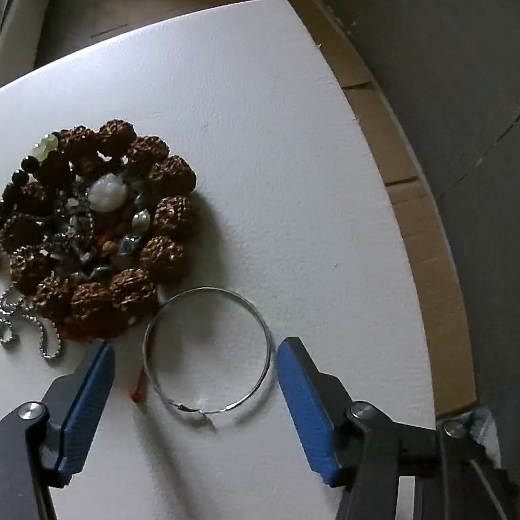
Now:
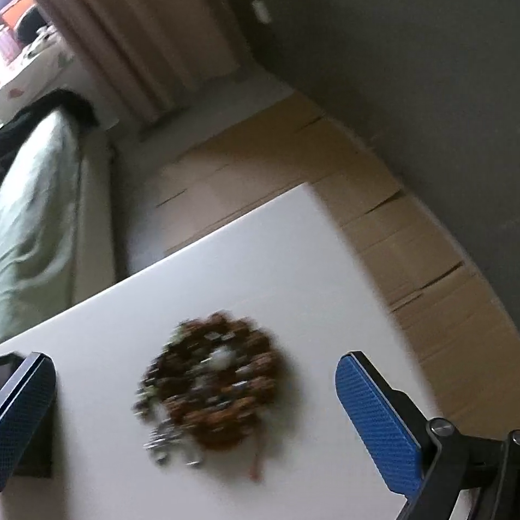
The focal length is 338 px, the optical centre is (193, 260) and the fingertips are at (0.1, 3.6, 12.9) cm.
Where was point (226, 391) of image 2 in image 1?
[109, 249]
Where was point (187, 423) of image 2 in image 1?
[43, 294]
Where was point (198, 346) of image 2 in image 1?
[79, 169]
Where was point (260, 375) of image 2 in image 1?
[163, 233]
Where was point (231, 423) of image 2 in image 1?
[106, 307]
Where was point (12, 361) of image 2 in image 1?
out of view
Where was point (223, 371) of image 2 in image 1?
[110, 213]
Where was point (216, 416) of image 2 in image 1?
[87, 293]
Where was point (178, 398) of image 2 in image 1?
[31, 250]
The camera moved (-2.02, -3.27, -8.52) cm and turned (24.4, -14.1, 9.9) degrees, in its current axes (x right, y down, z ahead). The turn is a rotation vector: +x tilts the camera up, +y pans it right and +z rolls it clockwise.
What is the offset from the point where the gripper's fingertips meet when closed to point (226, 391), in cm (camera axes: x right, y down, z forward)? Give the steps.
Match in image 1: (109, 249)
Lens distortion: too large to triangulate
Depth by eye ≈ 21.7 cm
Right of the camera ≈ 2.3 cm
Down from the camera ≈ 9.0 cm
Offset = (right, down, depth) − fingertips = (2.3, 9.0, 21.7) − (0.1, 3.6, 12.9) = (2.2, 5.4, 8.8) cm
Between the fingers? no
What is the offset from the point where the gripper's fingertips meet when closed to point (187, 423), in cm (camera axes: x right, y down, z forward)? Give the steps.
Match in image 1: (43, 294)
Lens distortion: too large to triangulate
Depth by eye ≈ 20.2 cm
Right of the camera ≈ -0.4 cm
Down from the camera ≈ 10.6 cm
Offset = (right, down, depth) − fingertips = (-0.4, 10.6, 20.2) − (0.1, 3.6, 12.9) = (-0.5, 7.0, 7.3) cm
Between the fingers? no
